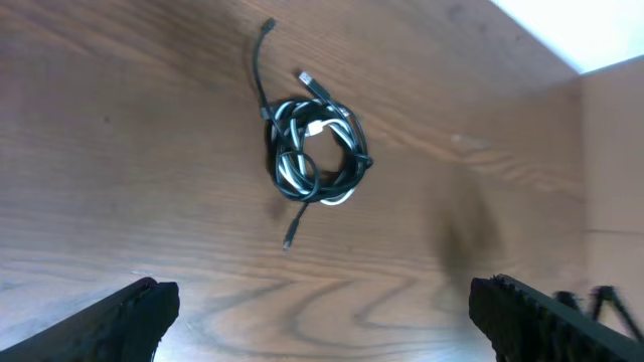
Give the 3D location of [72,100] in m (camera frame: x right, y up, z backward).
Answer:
(-0.200, 0.065, -0.257)

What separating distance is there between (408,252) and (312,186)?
18.6 cm

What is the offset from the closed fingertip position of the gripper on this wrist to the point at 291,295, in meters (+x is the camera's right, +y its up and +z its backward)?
(-0.034, -0.087, -0.252)

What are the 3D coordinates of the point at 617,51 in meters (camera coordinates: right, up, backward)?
(0.689, 0.306, -0.763)

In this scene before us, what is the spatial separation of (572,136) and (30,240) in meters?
0.994

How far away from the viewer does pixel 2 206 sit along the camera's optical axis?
0.231m

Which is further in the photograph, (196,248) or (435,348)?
(435,348)

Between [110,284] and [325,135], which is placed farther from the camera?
[325,135]

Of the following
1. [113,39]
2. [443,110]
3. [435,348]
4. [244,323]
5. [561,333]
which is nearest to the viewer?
[561,333]

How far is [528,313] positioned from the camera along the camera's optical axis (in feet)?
0.244

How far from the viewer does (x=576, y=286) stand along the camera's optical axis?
0.727 meters

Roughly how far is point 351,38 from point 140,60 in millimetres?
252

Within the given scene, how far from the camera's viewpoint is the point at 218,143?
12.54 inches

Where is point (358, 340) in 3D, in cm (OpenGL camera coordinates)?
(4.1, -19.1, -39.0)

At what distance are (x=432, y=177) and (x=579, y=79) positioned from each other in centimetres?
66.1

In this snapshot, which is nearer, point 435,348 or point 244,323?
point 244,323

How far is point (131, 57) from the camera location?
11.10 inches

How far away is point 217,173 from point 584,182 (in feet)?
2.917

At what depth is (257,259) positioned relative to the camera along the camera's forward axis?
330mm

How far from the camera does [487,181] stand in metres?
0.568

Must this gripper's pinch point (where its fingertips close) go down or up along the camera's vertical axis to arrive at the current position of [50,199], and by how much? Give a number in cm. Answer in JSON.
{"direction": "up", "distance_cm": 2.0}

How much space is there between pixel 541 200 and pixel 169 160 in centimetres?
70.3

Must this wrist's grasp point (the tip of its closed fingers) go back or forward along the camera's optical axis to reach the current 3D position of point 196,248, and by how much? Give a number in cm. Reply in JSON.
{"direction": "forward", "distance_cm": 20.5}

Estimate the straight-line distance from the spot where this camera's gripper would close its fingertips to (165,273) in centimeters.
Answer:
23.8

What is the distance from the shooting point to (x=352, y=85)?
41.7 cm

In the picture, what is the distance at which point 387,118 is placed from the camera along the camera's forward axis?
0.447 meters

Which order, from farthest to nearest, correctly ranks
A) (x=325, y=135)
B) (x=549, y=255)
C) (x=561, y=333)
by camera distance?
(x=549, y=255)
(x=325, y=135)
(x=561, y=333)
